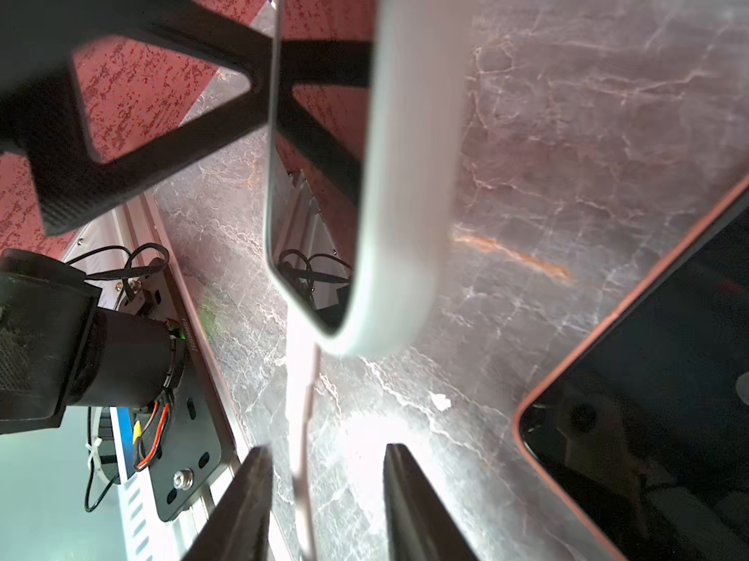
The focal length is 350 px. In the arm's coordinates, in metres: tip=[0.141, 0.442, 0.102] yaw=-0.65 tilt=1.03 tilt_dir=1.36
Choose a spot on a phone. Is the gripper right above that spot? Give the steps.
Phone: at (670, 430)
Where the gripper would land: (435, 456)
Error right in the image ≈ 0.084 m
Error up in the image ≈ 0.011 m
Image right, in the arm's axes = (cos(yaw), sin(yaw)) = (cos(-0.65), sin(-0.65)) = (0.796, -0.605)
Image up, in the arm's axes = (-sin(yaw), cos(yaw)) = (0.605, 0.796)
Move = error right * image right + error up * image up = 0.084 * (0.796, -0.605) + 0.011 * (0.605, 0.796) = (0.074, -0.042) m
New position = tip + move = (0.141, 0.442) + (0.074, -0.042) = (0.215, 0.400) m
Distance to move = sqrt(0.074^2 + (-0.042)^2) = 0.085 m
Lined up (within 0.02 m)? 0.085 >= 0.02, so no
